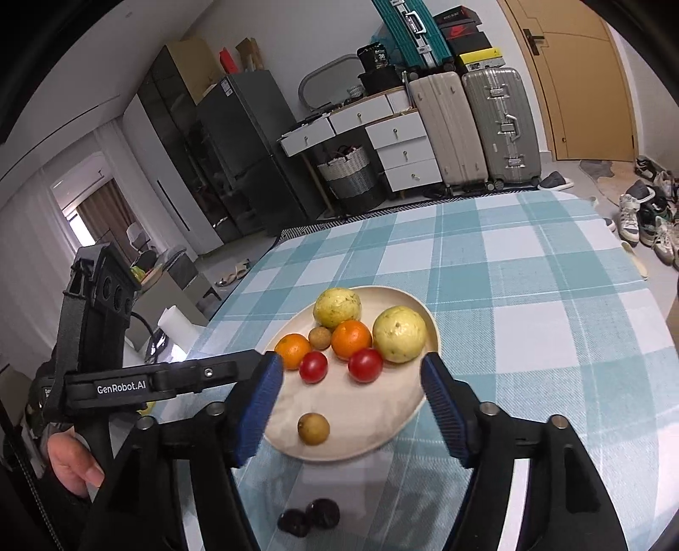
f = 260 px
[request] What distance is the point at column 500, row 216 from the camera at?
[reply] 1.1 ft.
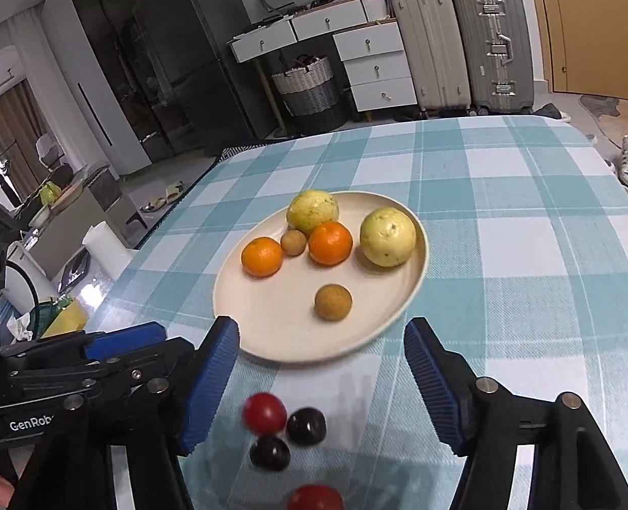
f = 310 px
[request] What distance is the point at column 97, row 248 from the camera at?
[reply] 1.8 ft.
